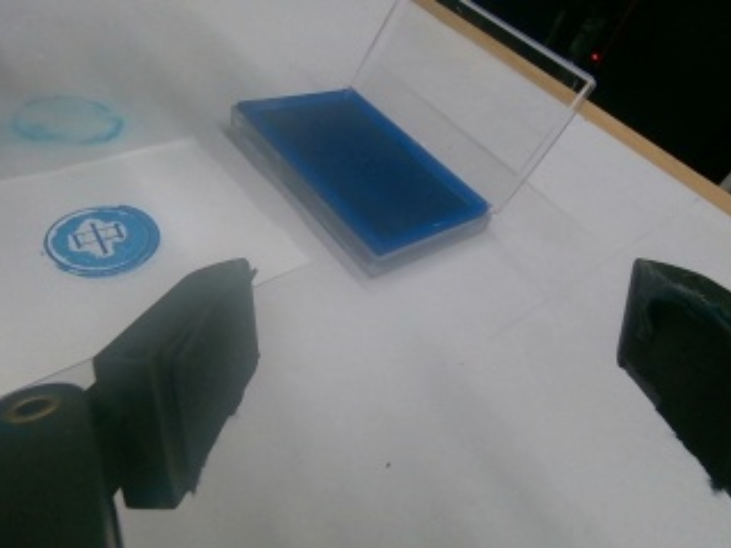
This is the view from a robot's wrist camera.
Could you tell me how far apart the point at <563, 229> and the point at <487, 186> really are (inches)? My estimate is 2.3 inches.
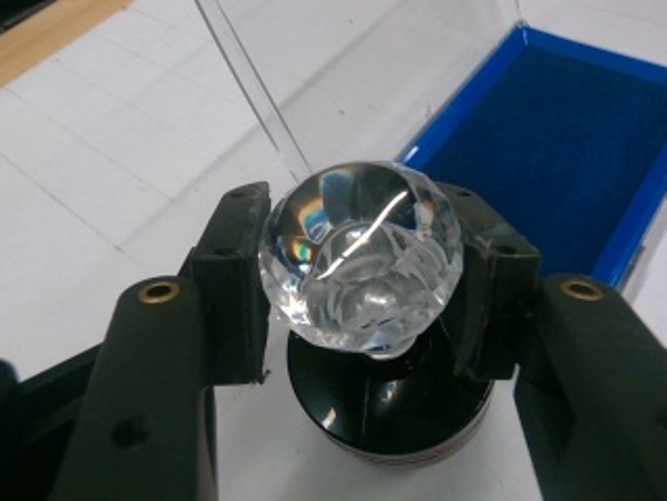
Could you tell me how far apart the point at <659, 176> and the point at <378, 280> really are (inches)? My estimate is 5.0 inches.
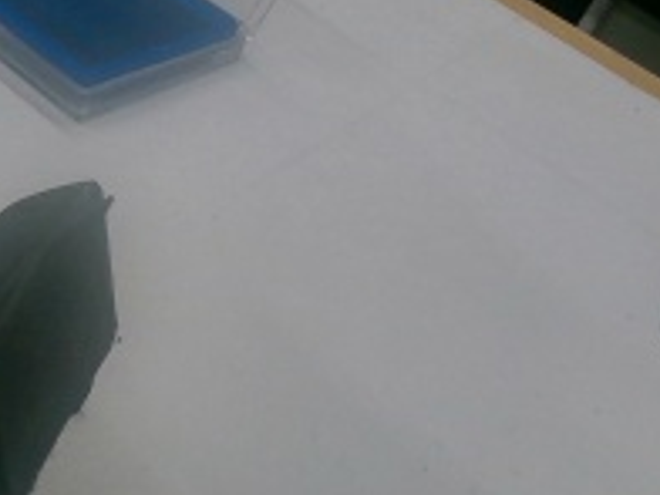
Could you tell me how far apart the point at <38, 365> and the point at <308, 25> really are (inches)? My estimate is 11.9 inches.
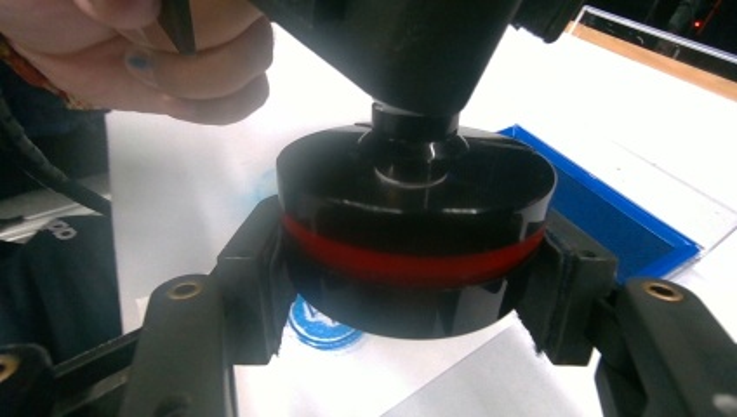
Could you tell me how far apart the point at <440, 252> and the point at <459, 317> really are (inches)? My estimate is 0.6 inches.
